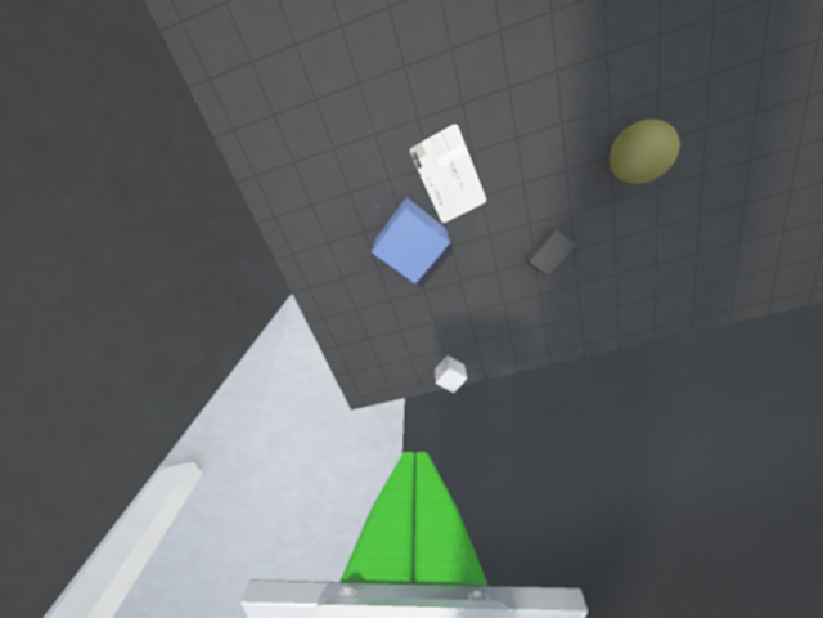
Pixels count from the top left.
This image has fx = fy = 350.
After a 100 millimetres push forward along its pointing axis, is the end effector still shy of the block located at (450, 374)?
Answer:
yes
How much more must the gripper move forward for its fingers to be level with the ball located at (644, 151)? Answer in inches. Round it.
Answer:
10 inches
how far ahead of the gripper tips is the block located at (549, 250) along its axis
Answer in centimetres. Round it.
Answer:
28 centimetres
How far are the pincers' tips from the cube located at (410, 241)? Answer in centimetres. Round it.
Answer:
25 centimetres
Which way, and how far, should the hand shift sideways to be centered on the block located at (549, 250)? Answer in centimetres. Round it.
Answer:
15 centimetres to the right
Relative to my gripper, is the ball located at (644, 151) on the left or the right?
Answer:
right
